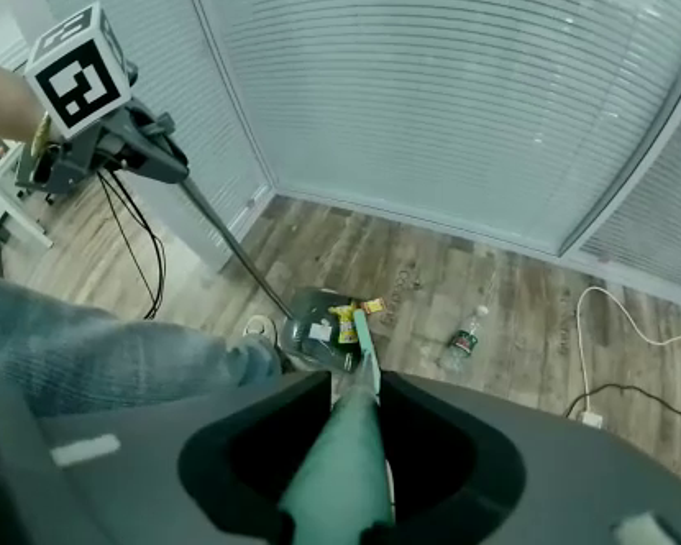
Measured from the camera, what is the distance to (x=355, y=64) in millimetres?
515

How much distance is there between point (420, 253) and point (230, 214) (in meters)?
0.769

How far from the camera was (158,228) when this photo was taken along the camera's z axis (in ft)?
3.795

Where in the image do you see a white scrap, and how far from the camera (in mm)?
(319, 332), 745 mm

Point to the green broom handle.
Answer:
(343, 442)

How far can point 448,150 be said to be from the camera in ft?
2.045

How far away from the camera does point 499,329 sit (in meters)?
0.686

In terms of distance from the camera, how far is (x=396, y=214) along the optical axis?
92.3cm

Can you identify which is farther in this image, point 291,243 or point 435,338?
point 291,243

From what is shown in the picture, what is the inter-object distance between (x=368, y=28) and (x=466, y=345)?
2.815 ft

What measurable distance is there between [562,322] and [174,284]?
58.40 inches

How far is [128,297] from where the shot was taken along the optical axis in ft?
3.184

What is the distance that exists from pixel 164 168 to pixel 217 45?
69.9 cm

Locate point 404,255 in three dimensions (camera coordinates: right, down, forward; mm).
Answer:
(229, -61, 863)

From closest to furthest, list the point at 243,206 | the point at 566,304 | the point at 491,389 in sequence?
the point at 491,389 < the point at 566,304 < the point at 243,206

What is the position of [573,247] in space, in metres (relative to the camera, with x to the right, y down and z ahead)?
(0.791, -0.077, 0.638)

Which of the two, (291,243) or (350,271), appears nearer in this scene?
(350,271)

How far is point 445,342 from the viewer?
701 millimetres

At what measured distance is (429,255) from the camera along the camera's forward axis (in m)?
0.848
